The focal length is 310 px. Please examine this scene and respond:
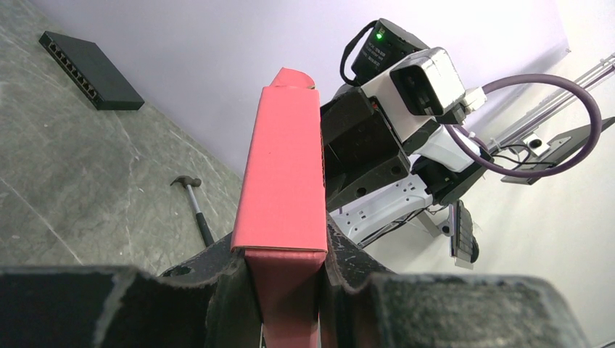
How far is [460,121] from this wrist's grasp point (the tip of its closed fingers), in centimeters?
14.7

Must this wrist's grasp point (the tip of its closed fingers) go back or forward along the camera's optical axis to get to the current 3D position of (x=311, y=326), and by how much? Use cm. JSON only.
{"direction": "back", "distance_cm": 4.3}

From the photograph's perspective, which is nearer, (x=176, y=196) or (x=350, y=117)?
(x=350, y=117)

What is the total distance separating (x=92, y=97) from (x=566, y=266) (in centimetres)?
190.3

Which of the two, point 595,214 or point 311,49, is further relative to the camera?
point 595,214

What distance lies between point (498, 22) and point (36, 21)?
0.99 m

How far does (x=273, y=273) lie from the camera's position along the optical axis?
0.09 meters

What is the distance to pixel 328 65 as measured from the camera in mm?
735

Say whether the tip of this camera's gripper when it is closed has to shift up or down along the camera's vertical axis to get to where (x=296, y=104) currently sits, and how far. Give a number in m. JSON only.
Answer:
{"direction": "up", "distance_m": 0.046}

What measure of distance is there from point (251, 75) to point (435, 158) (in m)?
0.46

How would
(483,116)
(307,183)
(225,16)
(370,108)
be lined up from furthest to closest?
(483,116), (225,16), (370,108), (307,183)

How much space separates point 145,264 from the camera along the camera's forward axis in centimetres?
42.1

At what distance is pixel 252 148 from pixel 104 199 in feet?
1.40

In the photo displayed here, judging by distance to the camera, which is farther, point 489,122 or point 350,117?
point 489,122

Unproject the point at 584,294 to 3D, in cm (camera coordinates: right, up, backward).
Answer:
(137.0, -58.7, -153.1)

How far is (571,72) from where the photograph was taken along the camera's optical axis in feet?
2.76

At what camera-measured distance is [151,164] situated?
1.852 feet

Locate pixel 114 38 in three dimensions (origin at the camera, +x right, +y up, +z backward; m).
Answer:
(-0.422, 0.304, -0.682)

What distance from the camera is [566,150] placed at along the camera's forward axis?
2.313 feet

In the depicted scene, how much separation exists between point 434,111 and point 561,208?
4.741 ft

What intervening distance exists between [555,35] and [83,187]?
107.1cm

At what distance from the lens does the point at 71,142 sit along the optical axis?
458 mm

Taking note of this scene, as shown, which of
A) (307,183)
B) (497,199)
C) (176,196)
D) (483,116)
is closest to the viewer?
(307,183)

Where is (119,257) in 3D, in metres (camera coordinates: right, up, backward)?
(-0.240, -0.105, -0.398)

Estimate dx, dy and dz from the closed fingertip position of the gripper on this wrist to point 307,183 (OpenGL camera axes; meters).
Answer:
(0.006, 0.015, 0.054)

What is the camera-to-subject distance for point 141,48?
2.281 ft

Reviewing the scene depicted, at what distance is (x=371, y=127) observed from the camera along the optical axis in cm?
24.6
